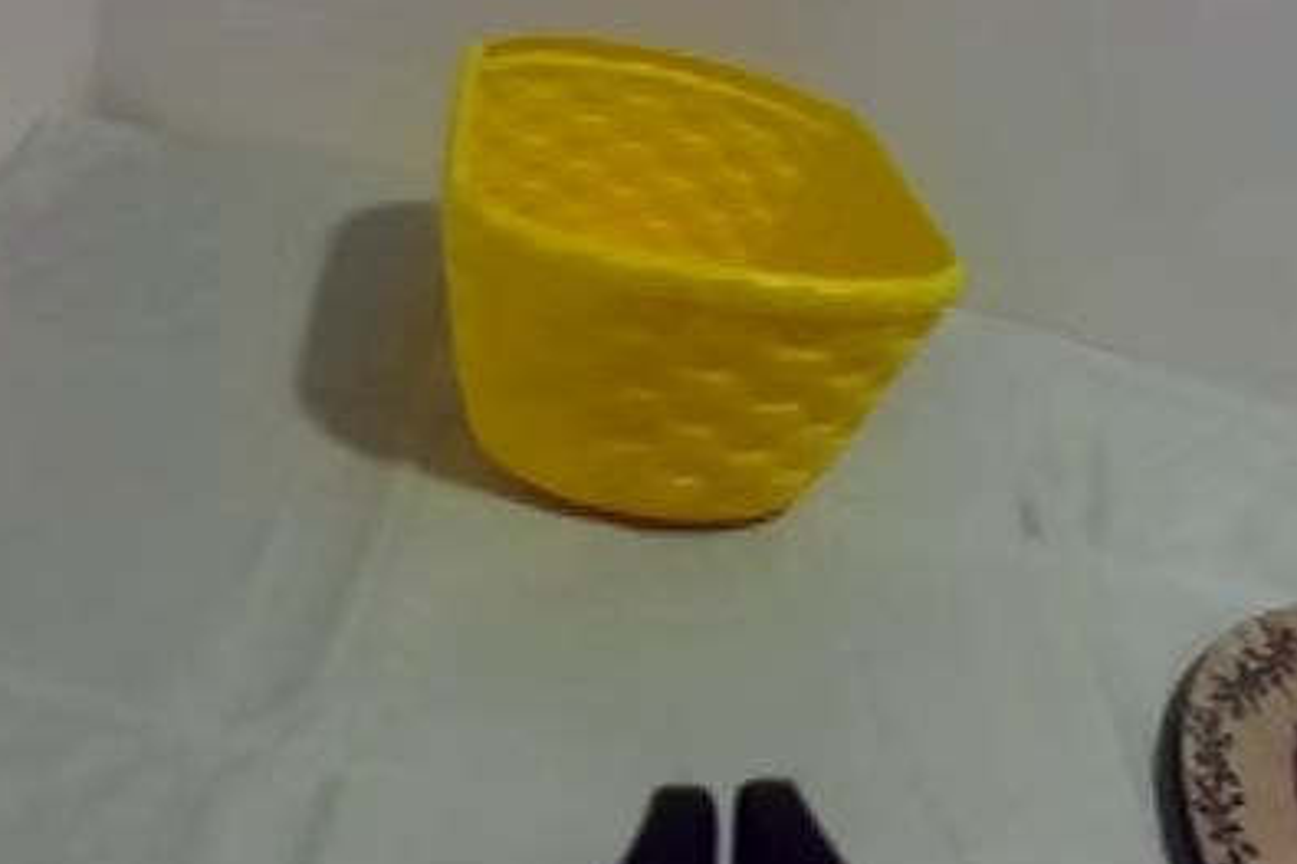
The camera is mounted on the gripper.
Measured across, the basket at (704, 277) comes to 0.169 m.
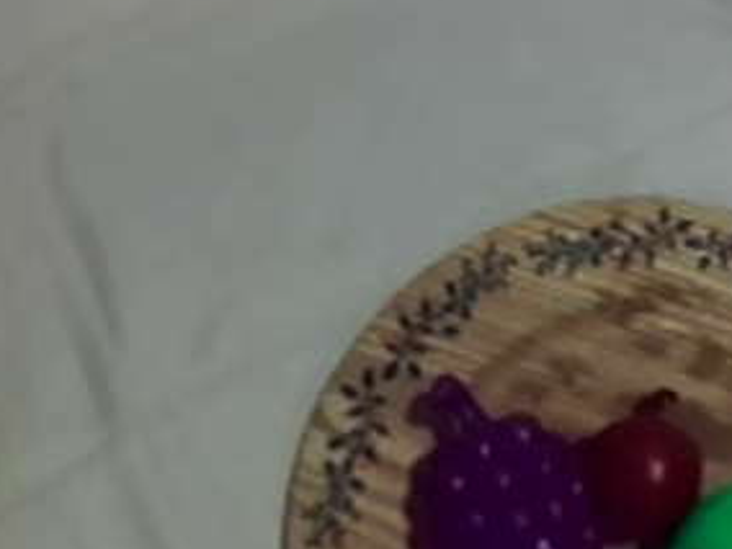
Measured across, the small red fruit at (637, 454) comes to 0.044 m.
